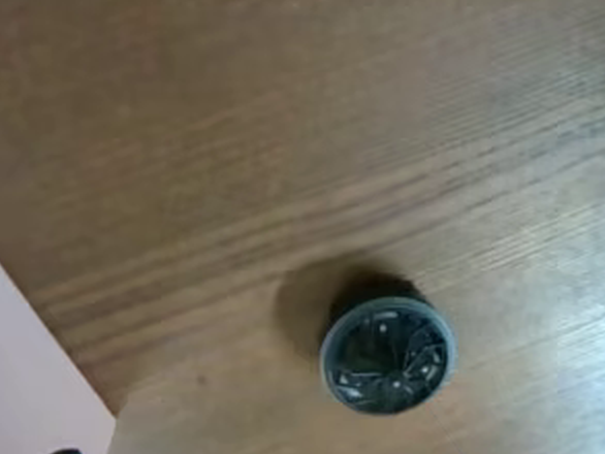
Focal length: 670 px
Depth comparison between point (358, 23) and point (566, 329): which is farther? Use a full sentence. Between point (358, 23) and point (566, 329), the more distant from the lens is point (566, 329).
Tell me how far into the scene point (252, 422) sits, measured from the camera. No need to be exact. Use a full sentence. From where the picture was taken, point (252, 422) is about 284 millimeters away.
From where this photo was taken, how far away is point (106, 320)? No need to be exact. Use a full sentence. The camera's distance to point (106, 320) comes out to 263 millimeters.
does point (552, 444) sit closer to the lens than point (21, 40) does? No
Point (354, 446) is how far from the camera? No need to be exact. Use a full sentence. The depth of point (354, 446) is 293 millimeters.
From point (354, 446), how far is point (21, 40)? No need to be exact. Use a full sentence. From point (354, 446) to point (21, 40) it is 200 millimeters.
